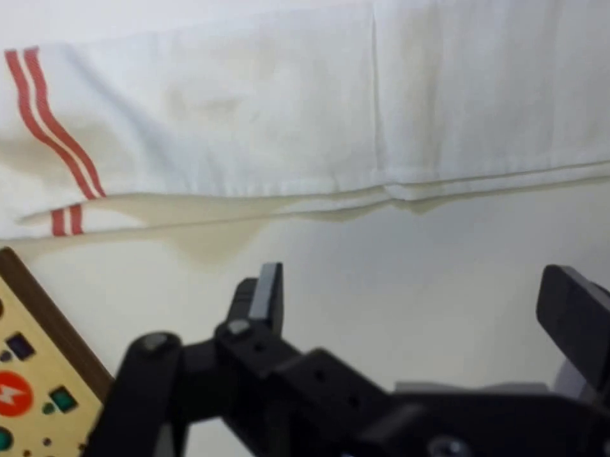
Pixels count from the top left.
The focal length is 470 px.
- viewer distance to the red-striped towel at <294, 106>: 34.8 cm
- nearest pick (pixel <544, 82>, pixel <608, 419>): pixel <608, 419>
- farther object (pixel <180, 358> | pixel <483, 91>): pixel <483, 91>
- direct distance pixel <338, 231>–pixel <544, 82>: 18.6 cm
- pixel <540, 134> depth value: 34.0 cm
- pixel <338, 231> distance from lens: 37.0 cm
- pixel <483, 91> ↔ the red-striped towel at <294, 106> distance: 13.8 cm
